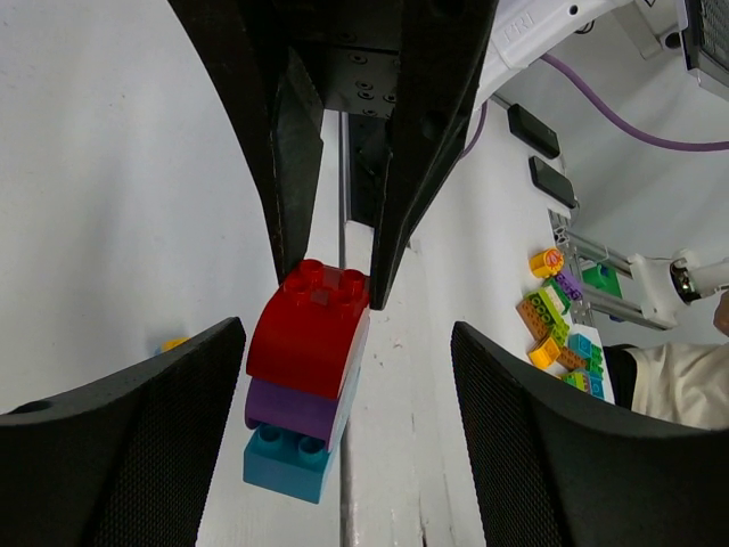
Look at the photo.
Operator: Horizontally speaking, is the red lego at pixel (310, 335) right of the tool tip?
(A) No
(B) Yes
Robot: A
